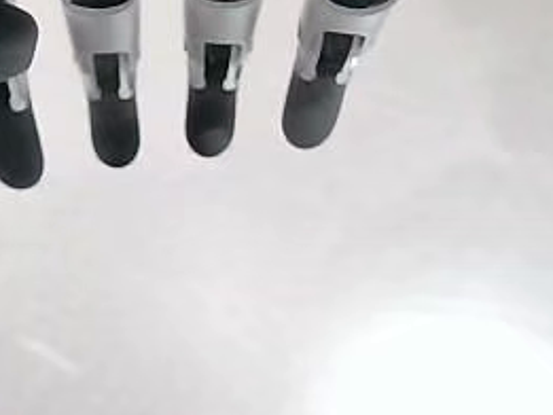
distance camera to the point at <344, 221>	61 cm
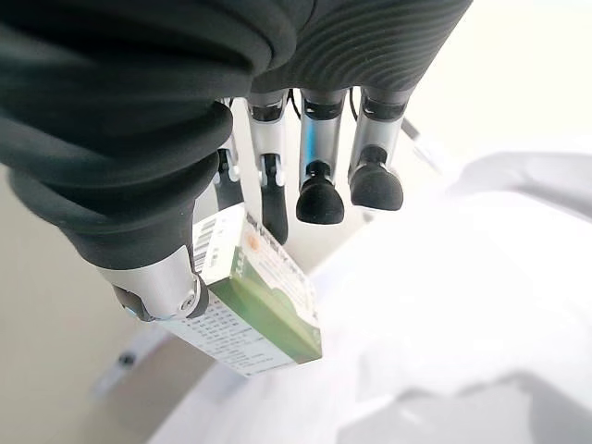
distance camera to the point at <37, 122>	4 cm
